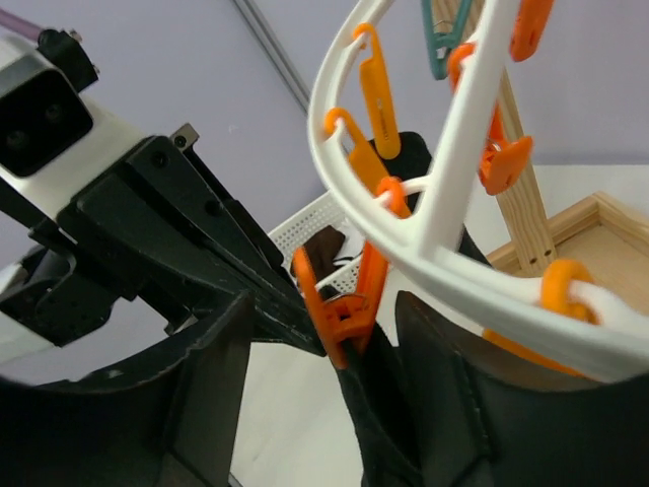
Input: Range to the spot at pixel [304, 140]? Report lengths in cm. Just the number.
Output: 97.7
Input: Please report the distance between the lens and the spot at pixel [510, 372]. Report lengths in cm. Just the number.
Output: 7.3
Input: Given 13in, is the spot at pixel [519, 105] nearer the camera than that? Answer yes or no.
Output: No.
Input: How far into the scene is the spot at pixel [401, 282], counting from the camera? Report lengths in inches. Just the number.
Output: 27.1
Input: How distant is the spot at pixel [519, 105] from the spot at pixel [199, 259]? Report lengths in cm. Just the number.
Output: 64.6
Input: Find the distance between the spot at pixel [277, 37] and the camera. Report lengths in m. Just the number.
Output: 0.846
